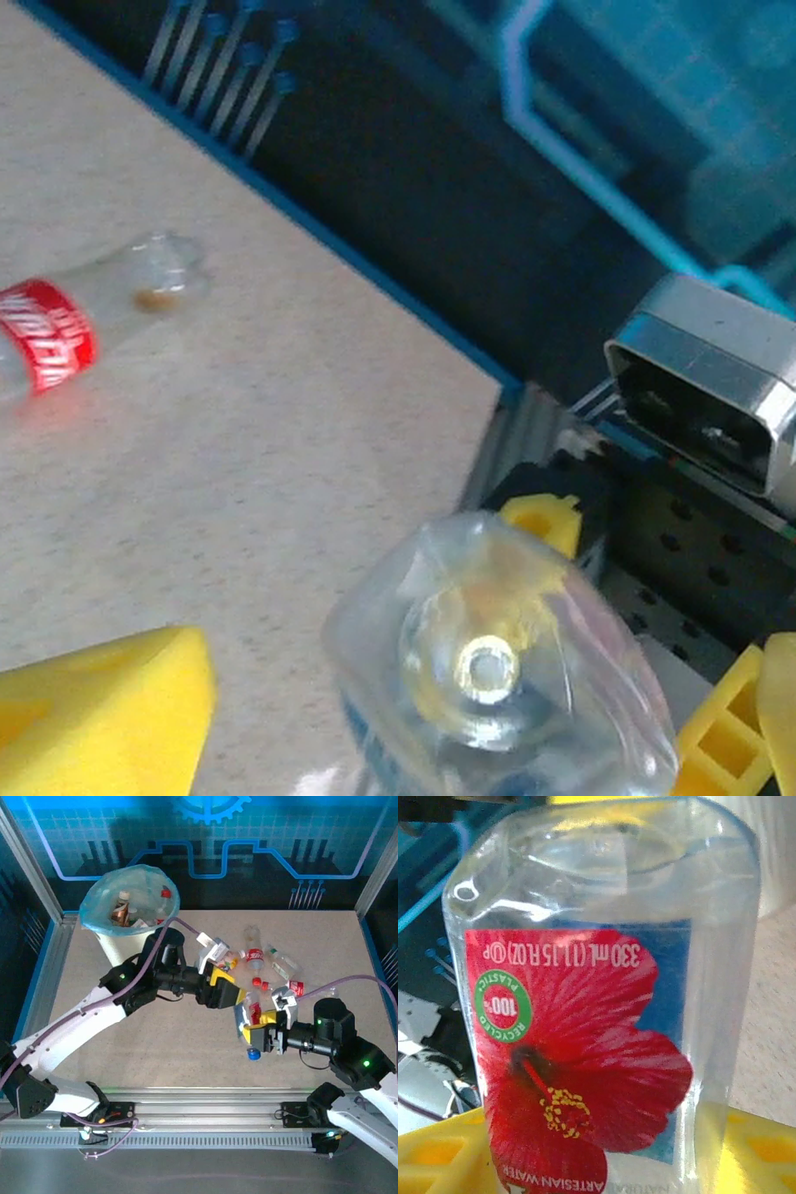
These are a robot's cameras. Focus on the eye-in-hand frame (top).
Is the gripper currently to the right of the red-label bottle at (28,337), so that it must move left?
yes
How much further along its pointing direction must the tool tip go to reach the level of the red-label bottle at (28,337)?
28.0 cm
